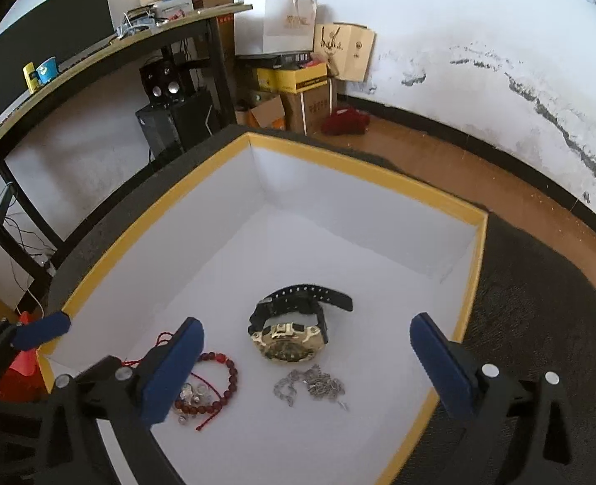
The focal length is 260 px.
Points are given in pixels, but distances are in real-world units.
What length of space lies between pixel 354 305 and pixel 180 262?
17.9cm

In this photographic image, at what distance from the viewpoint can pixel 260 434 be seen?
165 millimetres

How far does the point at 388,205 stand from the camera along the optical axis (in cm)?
20.5

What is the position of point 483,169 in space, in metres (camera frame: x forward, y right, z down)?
(1.033, 0.964, -0.389)

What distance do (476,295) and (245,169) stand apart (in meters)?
0.29

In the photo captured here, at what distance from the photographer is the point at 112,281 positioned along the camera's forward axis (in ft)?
0.57

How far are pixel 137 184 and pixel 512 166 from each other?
79.49 inches

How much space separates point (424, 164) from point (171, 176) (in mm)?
1102

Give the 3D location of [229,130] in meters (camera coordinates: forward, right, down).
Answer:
(0.489, -0.147, -0.237)

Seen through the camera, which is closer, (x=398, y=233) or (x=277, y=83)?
(x=398, y=233)

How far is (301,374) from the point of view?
0.644 feet

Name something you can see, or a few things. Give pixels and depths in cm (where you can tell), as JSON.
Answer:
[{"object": "black PC tower", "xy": [174, 121], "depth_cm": 79.9}, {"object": "desk", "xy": [99, 54]}]

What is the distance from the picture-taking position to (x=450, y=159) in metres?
1.09

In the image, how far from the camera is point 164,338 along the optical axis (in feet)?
0.73

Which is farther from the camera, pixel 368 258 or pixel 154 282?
pixel 368 258

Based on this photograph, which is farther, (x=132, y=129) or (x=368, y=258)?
(x=132, y=129)

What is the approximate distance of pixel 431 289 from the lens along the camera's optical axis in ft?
0.74

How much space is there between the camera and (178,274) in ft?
0.80
